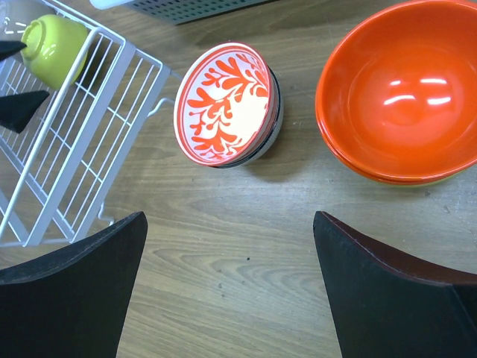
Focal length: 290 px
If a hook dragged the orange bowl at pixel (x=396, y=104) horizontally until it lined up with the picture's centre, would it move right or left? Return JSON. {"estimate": "left"}
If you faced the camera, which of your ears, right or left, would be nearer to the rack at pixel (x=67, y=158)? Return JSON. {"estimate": "right"}
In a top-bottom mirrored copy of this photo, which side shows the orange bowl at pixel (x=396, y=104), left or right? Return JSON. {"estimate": "right"}
